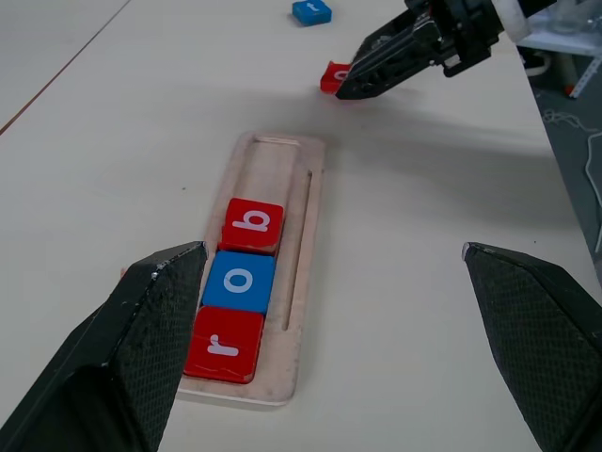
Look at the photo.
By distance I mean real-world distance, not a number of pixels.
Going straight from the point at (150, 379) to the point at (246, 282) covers 112mm.
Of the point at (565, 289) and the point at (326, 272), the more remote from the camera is the point at (326, 272).
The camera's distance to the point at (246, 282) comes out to 179mm.
